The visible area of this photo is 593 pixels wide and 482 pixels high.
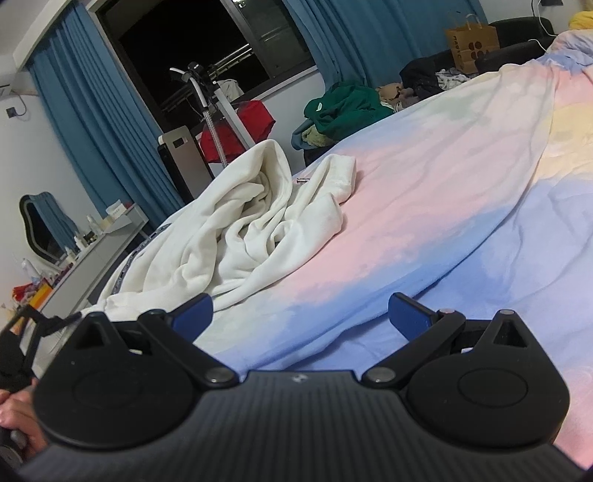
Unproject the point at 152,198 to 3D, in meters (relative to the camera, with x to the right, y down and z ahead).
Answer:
(-1.084, -0.258, 1.769)

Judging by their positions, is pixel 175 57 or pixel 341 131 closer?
pixel 341 131

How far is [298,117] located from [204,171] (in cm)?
76.5

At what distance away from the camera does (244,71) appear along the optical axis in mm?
1612

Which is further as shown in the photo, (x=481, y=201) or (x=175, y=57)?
(x=175, y=57)

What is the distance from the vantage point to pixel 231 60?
156.8 centimetres

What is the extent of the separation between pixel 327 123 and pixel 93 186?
1.820m

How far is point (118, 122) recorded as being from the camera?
1.494 m

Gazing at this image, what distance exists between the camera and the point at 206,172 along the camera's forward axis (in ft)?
4.038

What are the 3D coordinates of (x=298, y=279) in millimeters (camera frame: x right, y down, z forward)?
(-5, 54, 323)

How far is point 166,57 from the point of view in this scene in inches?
59.79

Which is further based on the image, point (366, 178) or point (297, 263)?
point (366, 178)

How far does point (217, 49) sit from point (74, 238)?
164.4cm

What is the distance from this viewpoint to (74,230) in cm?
144.3

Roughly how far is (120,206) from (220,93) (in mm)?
1264

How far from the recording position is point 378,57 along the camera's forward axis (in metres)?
1.360

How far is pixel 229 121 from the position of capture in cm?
107.3

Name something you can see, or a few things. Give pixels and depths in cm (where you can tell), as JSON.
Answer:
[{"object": "white garment", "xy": [237, 226]}, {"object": "dark window", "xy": [193, 48]}, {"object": "brown paper bag", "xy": [473, 45], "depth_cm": 105.9}]
